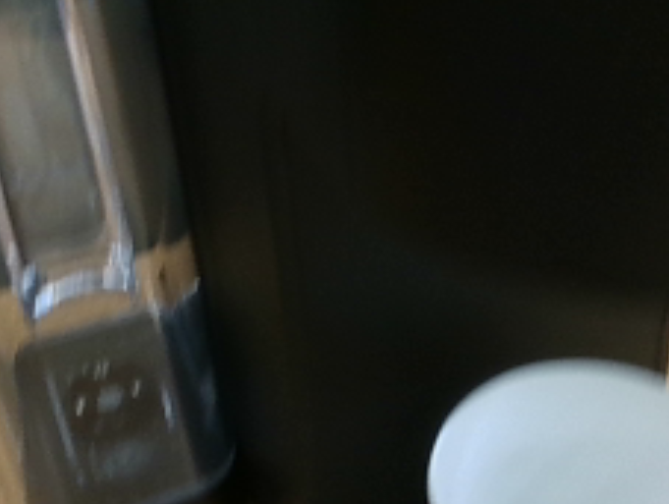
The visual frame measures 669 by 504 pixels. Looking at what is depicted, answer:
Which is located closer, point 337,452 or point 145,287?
point 337,452

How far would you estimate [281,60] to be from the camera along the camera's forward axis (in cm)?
15.9

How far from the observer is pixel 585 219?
110mm

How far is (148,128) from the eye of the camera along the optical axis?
0.247 metres

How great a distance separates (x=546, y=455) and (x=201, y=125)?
126 mm

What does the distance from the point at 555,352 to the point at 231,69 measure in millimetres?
122

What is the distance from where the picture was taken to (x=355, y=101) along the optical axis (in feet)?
0.435

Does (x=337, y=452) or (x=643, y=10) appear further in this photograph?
(x=337, y=452)

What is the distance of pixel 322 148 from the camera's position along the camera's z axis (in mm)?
150

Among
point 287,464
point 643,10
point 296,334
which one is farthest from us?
point 287,464

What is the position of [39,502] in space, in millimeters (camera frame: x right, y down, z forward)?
(-97, 82, 303)

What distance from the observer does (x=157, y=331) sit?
0.940 feet

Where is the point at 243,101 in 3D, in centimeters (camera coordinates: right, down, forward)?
(-1.9, -3.2, 19.1)

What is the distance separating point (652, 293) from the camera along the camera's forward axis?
0.362ft

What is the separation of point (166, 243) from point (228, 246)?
1.40 inches

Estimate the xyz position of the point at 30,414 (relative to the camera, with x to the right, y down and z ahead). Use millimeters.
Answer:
(-95, 51, 287)

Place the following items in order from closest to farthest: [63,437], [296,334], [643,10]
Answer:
1. [643,10]
2. [296,334]
3. [63,437]

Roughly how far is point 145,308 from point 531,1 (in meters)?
0.202

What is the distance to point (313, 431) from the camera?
23.3 cm

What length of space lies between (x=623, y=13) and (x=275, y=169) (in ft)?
0.345

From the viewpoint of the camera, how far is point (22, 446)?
294 millimetres

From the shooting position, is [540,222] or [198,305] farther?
[198,305]

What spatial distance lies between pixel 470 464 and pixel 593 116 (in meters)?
0.147
